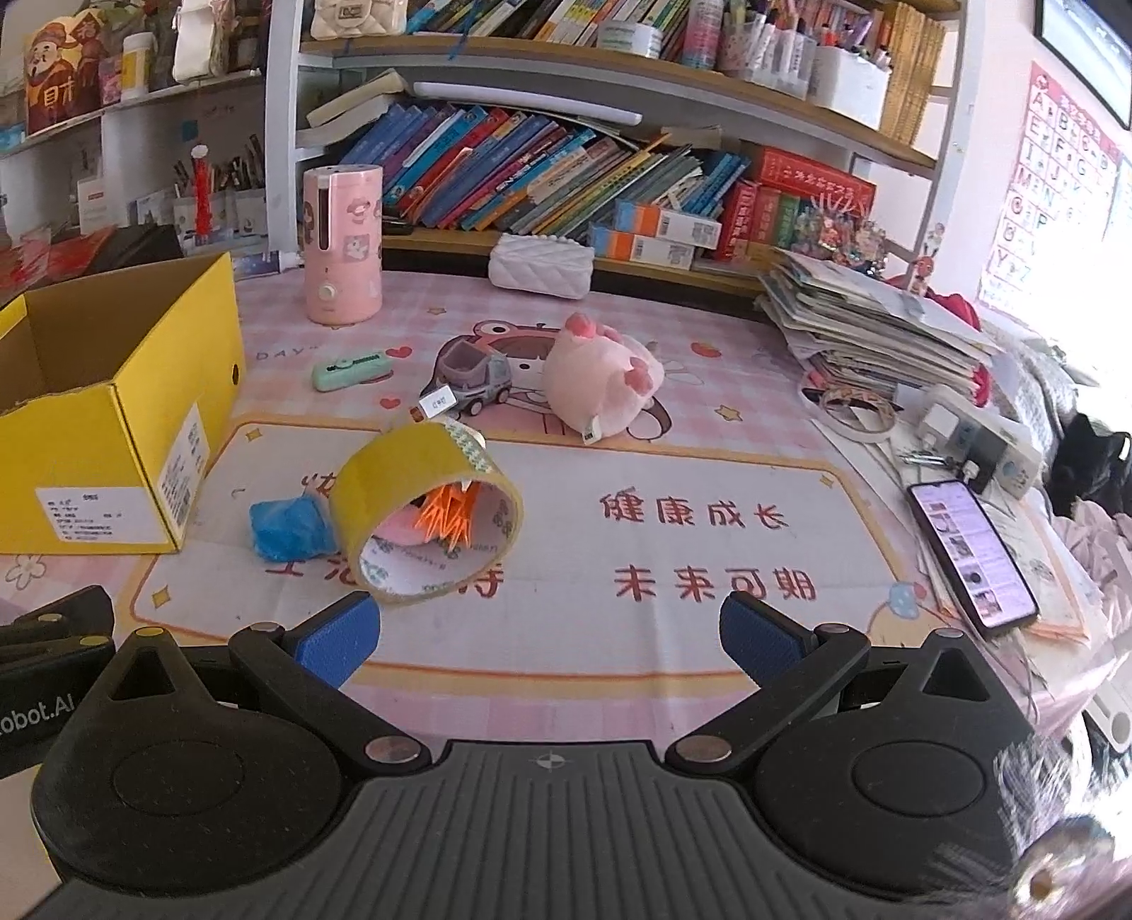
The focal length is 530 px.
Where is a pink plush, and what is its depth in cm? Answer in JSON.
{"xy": [602, 379], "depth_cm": 36.1}
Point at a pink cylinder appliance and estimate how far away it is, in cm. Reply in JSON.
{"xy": [344, 245], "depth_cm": 45.8}
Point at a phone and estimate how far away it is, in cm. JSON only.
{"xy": [973, 553], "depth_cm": 32.0}
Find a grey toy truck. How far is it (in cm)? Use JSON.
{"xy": [475, 379], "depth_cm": 39.1}
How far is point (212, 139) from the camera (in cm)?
74.6
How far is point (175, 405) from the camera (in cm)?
26.2
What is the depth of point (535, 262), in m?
0.592
